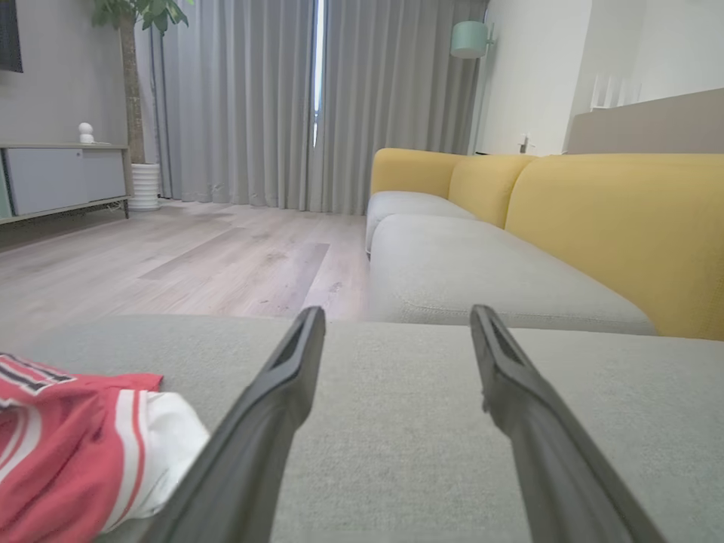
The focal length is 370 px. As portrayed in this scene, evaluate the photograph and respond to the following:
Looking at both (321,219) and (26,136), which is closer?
(26,136)

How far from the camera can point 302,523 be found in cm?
20.9

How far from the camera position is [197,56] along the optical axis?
343.6cm

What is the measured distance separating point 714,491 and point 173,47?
14.078 ft

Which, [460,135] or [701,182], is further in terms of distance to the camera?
[460,135]

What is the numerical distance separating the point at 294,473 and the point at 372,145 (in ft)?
11.914

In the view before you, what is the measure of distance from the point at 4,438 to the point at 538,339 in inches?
19.51

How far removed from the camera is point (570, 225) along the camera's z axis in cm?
111.9

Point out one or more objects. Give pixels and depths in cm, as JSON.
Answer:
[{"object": "jersey", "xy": [10, 438], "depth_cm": 20.0}]

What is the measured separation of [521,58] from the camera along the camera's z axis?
2421 millimetres

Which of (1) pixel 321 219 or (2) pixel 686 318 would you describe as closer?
(2) pixel 686 318

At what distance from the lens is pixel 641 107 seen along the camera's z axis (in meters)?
1.262

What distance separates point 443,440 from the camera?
271 mm

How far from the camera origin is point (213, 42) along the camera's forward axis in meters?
3.407

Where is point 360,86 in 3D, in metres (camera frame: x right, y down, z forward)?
(-0.005, -1.711, 3.472)

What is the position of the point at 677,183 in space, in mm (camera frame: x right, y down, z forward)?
(687, -194, 736)

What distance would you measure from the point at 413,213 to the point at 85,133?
2.304 metres

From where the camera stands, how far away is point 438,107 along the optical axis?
3506 millimetres
